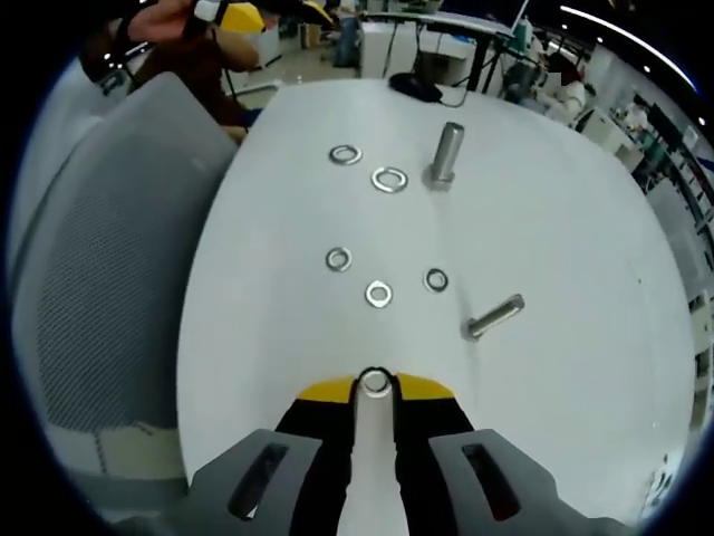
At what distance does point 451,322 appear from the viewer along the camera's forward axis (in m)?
0.159

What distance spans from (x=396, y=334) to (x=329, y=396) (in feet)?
0.265

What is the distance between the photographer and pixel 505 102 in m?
0.389

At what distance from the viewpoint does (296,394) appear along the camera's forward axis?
135 millimetres

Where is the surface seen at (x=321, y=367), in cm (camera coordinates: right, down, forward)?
(-2.9, 6.2, 14.4)

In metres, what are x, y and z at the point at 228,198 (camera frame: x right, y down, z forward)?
(-0.145, -0.078, 0.211)

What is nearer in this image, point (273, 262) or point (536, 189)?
point (273, 262)

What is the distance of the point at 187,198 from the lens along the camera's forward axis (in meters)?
0.208

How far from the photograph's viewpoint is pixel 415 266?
0.584 feet

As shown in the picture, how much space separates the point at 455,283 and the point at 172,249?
0.278 metres

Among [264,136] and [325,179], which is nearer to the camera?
[325,179]

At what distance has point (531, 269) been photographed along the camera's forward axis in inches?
7.07

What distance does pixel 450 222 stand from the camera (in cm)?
19.8

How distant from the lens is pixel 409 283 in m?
0.172

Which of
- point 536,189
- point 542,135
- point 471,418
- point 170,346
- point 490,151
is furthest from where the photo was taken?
point 542,135

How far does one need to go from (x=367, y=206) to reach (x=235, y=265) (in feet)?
0.408

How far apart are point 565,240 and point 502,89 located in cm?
214.4
